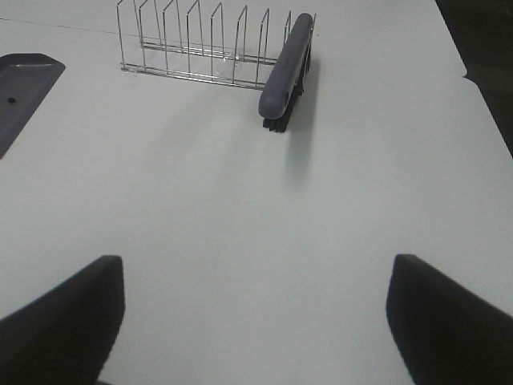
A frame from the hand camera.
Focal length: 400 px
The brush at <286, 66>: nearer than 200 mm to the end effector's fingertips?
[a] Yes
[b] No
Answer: [b]
